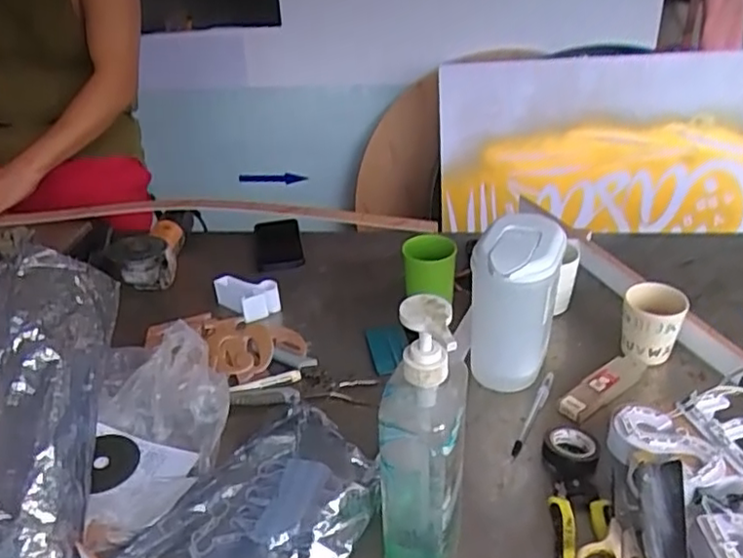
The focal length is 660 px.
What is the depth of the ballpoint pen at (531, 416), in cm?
77.9
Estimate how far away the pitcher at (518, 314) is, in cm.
80.0
